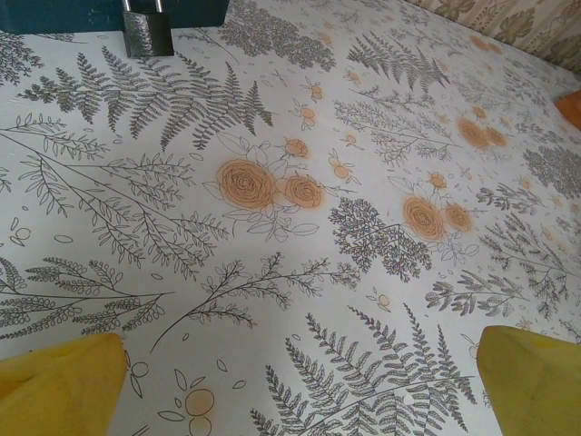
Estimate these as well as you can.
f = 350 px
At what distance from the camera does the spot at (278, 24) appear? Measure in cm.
~34.9 centimetres
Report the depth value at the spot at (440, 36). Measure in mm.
~510 millimetres
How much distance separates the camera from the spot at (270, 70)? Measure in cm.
~30.5 centimetres
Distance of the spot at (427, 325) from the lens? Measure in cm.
~23.1 centimetres
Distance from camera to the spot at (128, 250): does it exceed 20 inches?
No
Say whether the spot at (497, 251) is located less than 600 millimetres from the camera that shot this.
Yes
